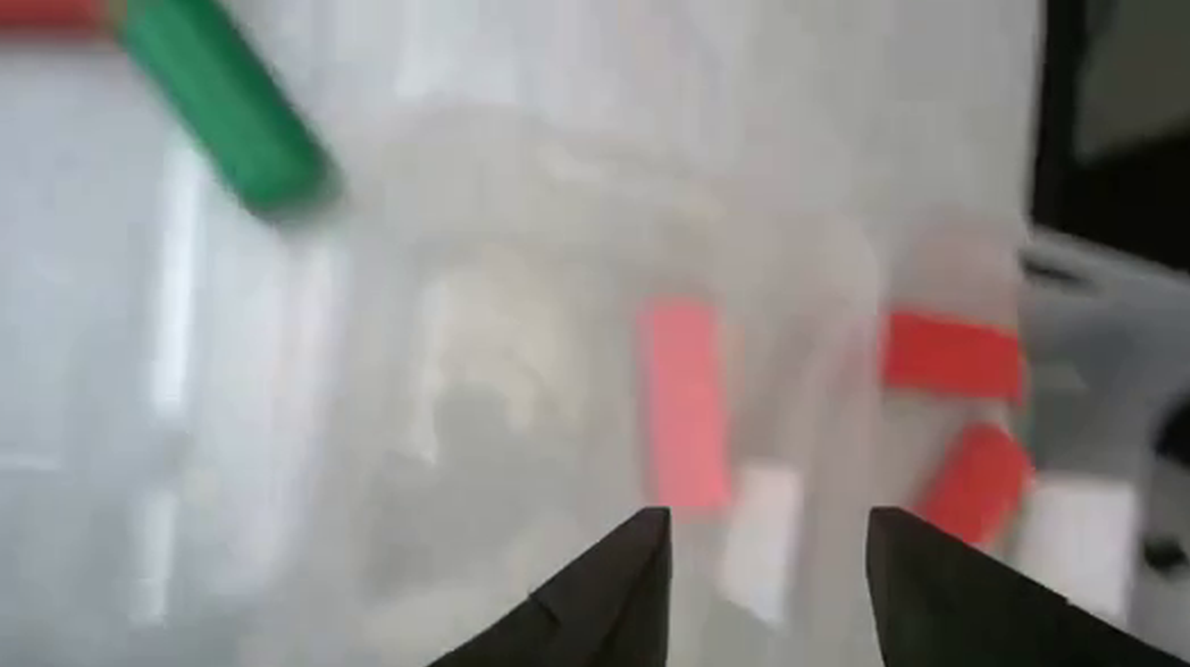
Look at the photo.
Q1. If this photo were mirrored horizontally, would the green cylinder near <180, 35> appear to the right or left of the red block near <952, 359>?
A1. right

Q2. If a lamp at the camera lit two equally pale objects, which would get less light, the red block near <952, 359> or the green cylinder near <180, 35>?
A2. the red block

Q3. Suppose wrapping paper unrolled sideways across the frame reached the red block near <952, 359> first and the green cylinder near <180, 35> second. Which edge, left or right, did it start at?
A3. right

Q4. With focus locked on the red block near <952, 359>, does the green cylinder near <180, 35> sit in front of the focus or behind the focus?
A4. in front of the focus

